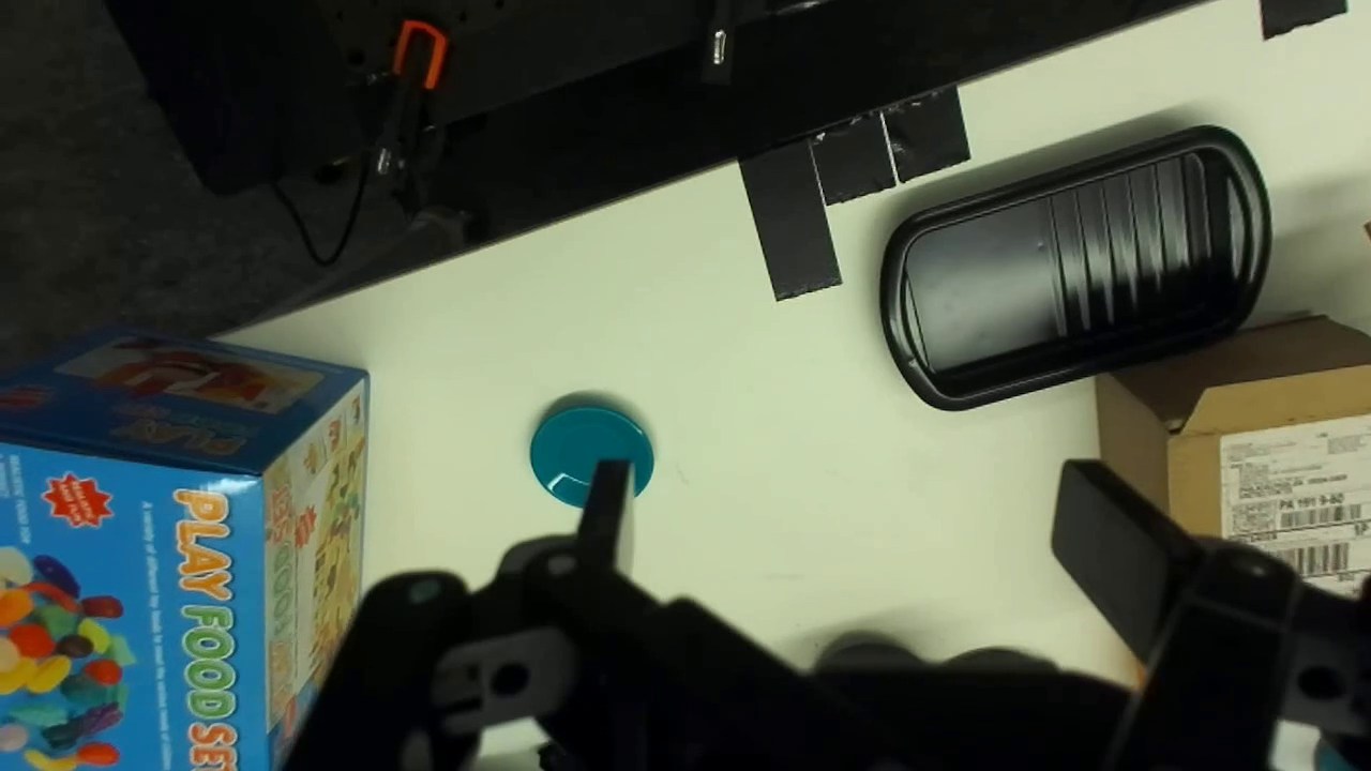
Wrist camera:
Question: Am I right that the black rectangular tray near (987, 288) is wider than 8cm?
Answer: Yes.

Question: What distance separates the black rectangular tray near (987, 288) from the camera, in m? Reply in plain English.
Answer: The camera is separated from the black rectangular tray near (987, 288) by 0.564m.

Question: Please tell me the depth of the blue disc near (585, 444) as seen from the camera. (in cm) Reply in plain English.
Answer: Relative to the camera, the blue disc near (585, 444) sits at a depth of 62.5cm.

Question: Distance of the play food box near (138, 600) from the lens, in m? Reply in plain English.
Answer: The play food box near (138, 600) has a depth from the camera of 0.516m.

